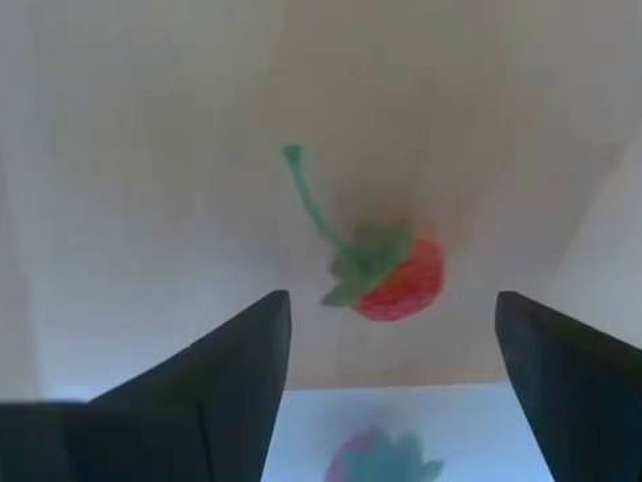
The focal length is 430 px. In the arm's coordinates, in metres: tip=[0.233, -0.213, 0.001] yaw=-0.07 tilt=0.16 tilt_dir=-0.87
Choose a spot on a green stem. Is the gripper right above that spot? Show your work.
Green stem: pixel (314, 210)
Going straight down, the gripper lands at: (377, 286)
Offset right in the picture ≈ -0.017 m
Offset up in the picture ≈ 0.022 m
Picture right, in the arm's axes = (cos(yaw), sin(yaw)) = (cos(-0.07), sin(-0.07)) = (0.998, -0.070)
Picture up, in the arm's axes = (-sin(yaw), cos(yaw)) = (0.070, 0.998)
Move = offset right × picture right + offset up × picture up = -0.017 × (0.998, -0.070) + 0.022 × (0.070, 0.998) = (-0.015, 0.023) m
New position = tip + move = (0.233, -0.213) + (-0.015, 0.023) = (0.218, -0.190) m
Distance to move = √((-0.015)² + 0.023²) = 0.027 m
Lined up (within 0.02 m)? 0.027 ≥ 0.02, so no
